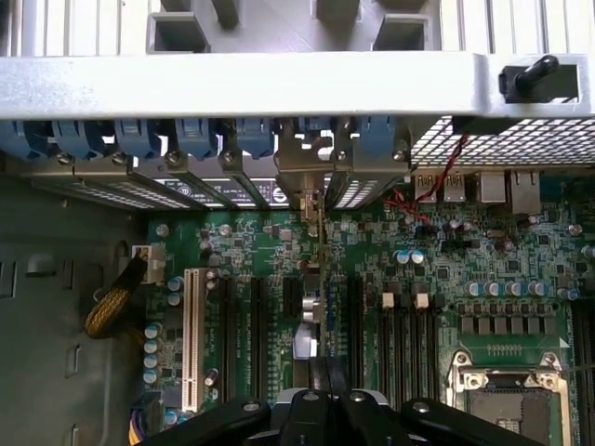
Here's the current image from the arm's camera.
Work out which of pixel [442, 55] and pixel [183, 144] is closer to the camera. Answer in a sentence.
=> From the camera's viewpoint, the closer of pixel [442, 55] and pixel [183, 144] is pixel [442, 55].
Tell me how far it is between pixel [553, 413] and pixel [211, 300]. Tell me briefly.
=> Straight-line distance, pixel [553, 413] to pixel [211, 300]: 227 millimeters.
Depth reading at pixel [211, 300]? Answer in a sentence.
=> From where the picture was taken, pixel [211, 300] is about 236 millimeters away.
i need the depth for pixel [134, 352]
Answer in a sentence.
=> The camera sees pixel [134, 352] at a depth of 230 millimeters.
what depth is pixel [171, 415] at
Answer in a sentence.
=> Measured from the camera, pixel [171, 415] is 225 millimeters away.
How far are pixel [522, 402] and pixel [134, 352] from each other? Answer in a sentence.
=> A string stretched from pixel [522, 402] to pixel [134, 352] would measure 246 millimeters.
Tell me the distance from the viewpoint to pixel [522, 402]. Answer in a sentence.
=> The picture puts pixel [522, 402] at a depth of 226 millimeters.
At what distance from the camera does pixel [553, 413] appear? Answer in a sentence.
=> Measured from the camera, pixel [553, 413] is 227 millimeters away.
